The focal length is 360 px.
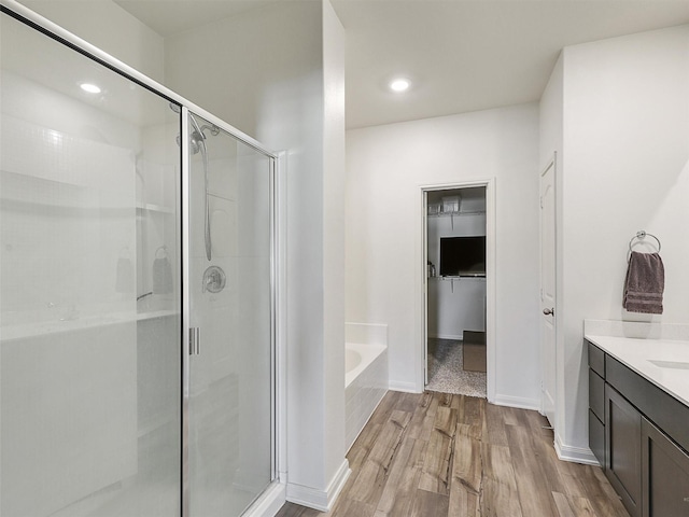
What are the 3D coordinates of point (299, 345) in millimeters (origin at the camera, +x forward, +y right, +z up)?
(1916, -238, -461)

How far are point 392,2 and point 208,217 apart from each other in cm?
154

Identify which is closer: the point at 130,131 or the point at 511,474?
the point at 130,131

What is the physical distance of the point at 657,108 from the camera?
217 cm

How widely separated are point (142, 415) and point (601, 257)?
2567mm

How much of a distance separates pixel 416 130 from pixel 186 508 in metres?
3.32

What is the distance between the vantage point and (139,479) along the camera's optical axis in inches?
49.5

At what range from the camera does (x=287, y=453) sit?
1931mm

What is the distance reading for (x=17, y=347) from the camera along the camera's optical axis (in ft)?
3.12

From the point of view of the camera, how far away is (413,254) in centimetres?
348

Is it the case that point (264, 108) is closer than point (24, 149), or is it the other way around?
point (24, 149)

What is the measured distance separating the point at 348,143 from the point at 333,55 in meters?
1.76

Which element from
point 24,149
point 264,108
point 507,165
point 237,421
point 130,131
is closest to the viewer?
point 24,149

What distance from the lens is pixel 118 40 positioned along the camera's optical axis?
2035 millimetres

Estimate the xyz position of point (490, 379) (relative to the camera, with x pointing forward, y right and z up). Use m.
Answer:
(3.28, 1.33, -1.10)

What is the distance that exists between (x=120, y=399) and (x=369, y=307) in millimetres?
2652

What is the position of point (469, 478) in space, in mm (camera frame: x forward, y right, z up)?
(2123, 740, -1298)

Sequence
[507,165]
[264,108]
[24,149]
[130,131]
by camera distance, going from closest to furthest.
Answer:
[24,149], [130,131], [264,108], [507,165]

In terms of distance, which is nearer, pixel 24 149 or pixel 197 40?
pixel 24 149

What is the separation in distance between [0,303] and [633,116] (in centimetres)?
310

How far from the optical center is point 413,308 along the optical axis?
3.49m

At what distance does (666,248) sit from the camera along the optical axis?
214 cm

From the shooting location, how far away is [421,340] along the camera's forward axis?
11.5 ft
